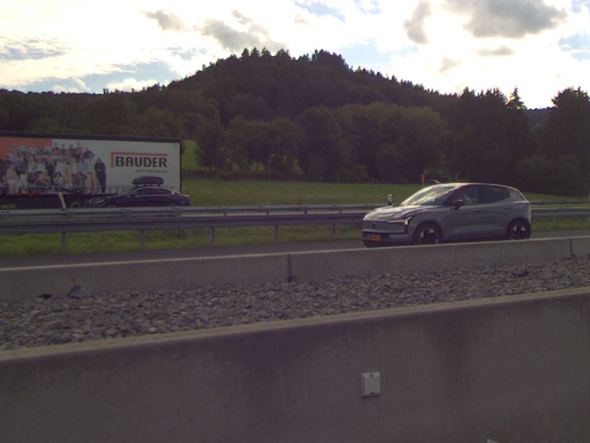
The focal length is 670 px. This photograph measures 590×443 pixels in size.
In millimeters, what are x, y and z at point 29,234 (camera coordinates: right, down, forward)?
(-7452, 332, 19235)

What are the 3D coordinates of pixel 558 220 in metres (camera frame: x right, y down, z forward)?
(6.36, -0.03, 16.11)

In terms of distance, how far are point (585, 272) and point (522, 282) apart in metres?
0.81

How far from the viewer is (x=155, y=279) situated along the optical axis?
516 centimetres

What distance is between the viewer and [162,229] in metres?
20.9

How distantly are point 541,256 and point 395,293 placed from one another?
286cm

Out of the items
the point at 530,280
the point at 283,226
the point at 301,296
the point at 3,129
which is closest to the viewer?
the point at 301,296

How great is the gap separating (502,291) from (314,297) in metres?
1.35

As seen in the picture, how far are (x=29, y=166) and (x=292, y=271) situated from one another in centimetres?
2957

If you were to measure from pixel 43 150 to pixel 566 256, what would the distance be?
98.4ft

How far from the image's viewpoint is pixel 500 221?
1532cm

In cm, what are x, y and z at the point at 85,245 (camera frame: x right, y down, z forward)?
(-531, 57, 1737)

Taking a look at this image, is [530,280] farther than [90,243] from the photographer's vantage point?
No

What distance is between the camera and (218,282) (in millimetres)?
5330

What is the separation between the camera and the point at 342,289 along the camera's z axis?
16.3ft

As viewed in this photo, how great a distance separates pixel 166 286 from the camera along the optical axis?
505cm

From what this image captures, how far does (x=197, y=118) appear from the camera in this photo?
77897mm

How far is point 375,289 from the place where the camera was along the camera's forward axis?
16.9 ft

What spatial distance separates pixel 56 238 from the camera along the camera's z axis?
56.5ft

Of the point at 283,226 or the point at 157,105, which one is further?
the point at 157,105

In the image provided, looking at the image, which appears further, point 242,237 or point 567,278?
point 242,237

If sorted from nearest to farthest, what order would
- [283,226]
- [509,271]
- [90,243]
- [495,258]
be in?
[509,271] < [495,258] < [90,243] < [283,226]

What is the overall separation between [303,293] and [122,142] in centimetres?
3170
